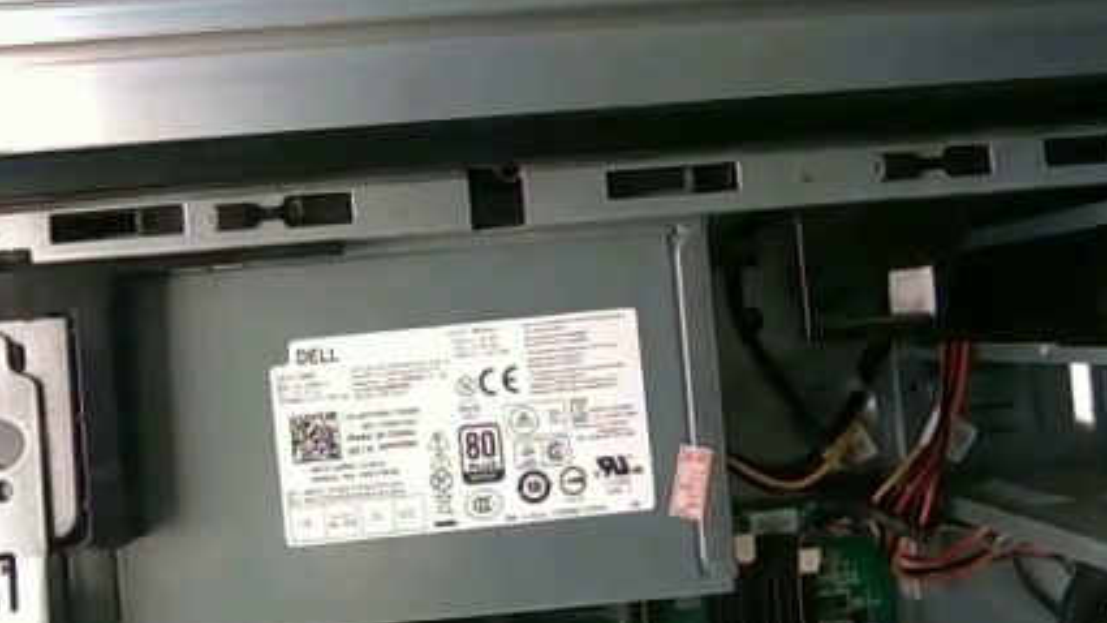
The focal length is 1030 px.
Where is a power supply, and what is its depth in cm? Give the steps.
Location: (420, 441)
Edge pixels: (136, 457), (717, 404)
Apparent size = √((717 − 136)² + (457 − 404)²) = 583 px
Actual size ≈ 12.1 cm
Distance = focal length × actual size / apparent size = 1030 × 12.1 / 583 = 21.4 cm
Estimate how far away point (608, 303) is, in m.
0.22
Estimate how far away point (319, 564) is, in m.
0.21
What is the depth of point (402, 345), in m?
0.21
